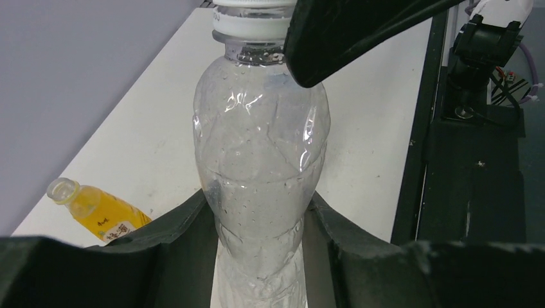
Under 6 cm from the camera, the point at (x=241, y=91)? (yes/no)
No.
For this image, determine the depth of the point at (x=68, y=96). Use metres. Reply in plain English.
In camera coordinates, the point at (x=68, y=96) has a depth of 0.621 m.
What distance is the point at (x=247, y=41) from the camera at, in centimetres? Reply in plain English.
The point at (x=247, y=41) sits 10.1 cm from the camera.
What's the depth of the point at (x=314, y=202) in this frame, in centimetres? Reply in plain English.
Relative to the camera, the point at (x=314, y=202) sits at a depth of 11.4 cm.
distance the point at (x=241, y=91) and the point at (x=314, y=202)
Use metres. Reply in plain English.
Straight-line distance, the point at (x=241, y=91) to the point at (x=314, y=202): 0.053 m.
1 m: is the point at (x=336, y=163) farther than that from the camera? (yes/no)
No.
